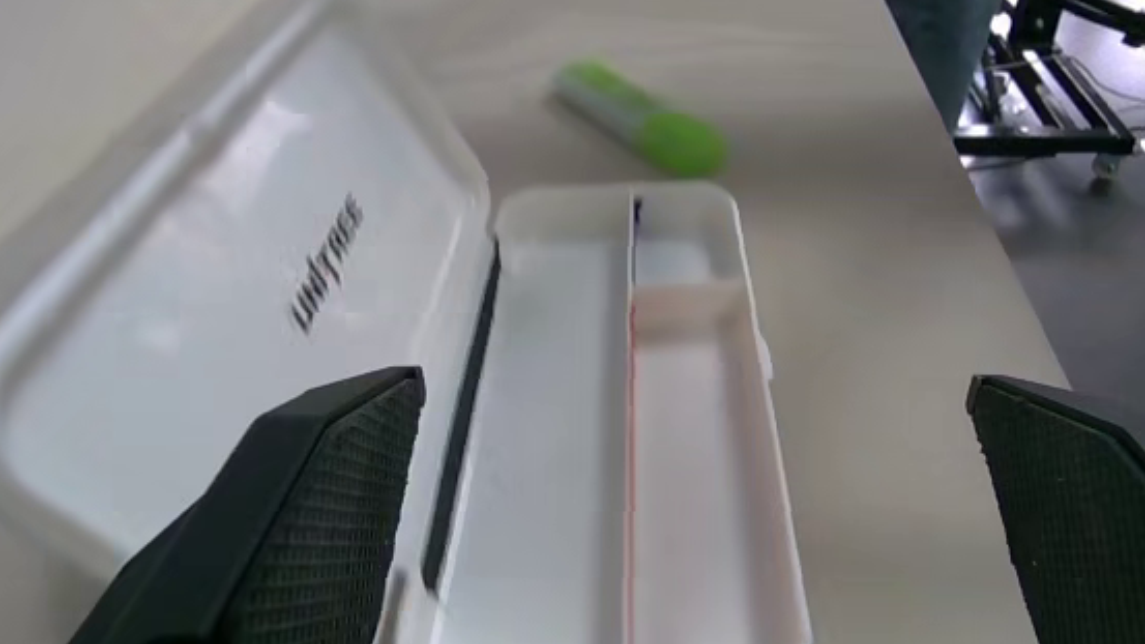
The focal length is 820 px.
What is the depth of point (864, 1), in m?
0.471
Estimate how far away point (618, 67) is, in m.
0.407
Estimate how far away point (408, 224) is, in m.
0.247
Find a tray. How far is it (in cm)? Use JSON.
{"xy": [665, 473], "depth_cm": 21.8}
